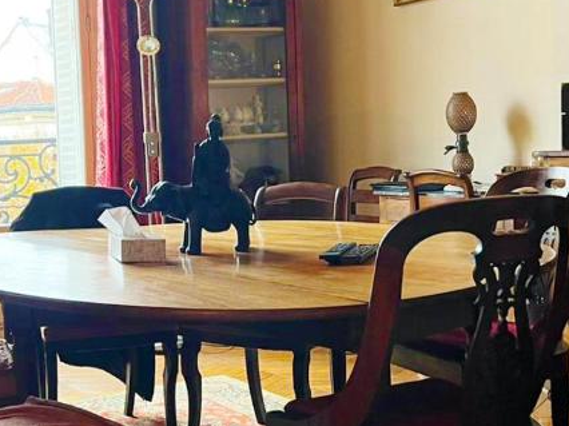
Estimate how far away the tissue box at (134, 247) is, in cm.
223.6
